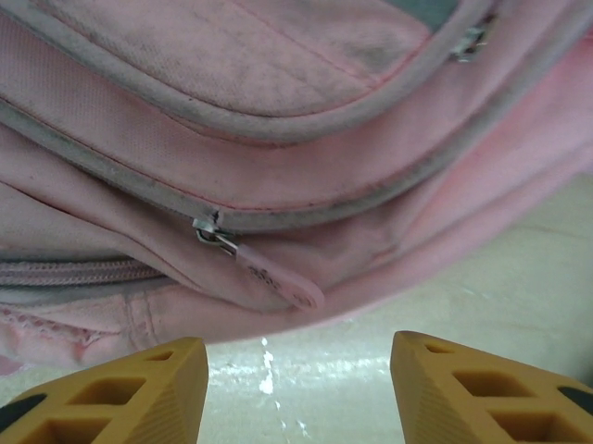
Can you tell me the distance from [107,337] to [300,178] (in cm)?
7.4

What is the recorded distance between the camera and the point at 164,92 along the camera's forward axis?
3.27 inches

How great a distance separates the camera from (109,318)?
0.11m

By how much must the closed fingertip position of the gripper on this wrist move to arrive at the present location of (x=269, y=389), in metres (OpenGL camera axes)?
(-0.011, -0.041, -0.066)

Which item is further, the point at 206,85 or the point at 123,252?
the point at 123,252

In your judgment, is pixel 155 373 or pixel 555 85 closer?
pixel 155 373

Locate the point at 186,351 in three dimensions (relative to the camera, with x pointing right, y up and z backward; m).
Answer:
(-0.024, -0.030, -0.081)

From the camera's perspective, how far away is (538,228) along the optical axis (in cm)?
15.5

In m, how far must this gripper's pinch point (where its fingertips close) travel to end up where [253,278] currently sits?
0.03

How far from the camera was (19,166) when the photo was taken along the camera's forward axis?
9.8 centimetres

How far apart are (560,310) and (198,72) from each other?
0.575 feet

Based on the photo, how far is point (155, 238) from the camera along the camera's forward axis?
105 millimetres

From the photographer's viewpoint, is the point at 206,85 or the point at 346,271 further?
the point at 346,271

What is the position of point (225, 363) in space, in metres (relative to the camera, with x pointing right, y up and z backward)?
(-0.029, -0.064, -0.158)

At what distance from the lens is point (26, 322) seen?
10.3cm

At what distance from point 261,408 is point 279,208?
0.10 meters

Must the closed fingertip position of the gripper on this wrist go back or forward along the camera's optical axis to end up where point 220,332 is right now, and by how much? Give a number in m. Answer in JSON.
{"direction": "forward", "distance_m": 0.022}

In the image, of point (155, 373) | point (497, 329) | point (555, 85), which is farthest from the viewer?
point (497, 329)

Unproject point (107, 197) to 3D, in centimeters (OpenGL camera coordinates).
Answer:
(-5.3, 0.6, -10.2)

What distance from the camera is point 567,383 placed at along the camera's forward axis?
0.07 metres

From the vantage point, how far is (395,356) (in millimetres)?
91

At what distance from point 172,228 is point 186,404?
5.0cm

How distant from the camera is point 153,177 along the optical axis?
0.328 feet

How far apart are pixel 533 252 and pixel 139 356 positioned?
159 mm

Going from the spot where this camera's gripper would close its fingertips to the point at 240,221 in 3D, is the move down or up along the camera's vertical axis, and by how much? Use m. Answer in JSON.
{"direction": "up", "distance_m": 0.034}

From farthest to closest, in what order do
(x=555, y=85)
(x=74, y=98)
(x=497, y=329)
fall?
1. (x=497, y=329)
2. (x=555, y=85)
3. (x=74, y=98)

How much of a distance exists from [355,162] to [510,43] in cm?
5.2
